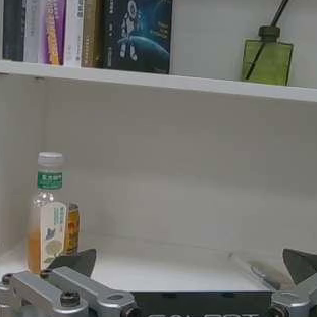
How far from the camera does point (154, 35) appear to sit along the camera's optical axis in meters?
0.715

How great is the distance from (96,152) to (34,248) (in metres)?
0.256

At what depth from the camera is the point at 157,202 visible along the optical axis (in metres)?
0.832

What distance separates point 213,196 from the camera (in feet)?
2.673

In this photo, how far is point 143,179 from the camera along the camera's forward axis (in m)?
0.830

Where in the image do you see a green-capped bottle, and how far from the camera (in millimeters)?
[47,225], 636 millimeters

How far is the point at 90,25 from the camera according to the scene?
61.2 cm

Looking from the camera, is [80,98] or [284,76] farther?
[80,98]

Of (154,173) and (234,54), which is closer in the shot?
(234,54)

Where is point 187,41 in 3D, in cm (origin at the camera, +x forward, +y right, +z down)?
(77.7, 5.6, -22.6)

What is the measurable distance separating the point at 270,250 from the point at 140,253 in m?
0.267

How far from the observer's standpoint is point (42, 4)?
0.644m

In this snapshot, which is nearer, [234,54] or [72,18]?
[72,18]

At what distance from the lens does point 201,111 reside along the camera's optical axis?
79.5 centimetres

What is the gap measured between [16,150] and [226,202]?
1.361ft

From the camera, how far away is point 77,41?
62.4 centimetres

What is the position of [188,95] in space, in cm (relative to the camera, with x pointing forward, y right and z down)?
(75.7, 5.6, -11.8)

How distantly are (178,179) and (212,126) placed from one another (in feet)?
0.417
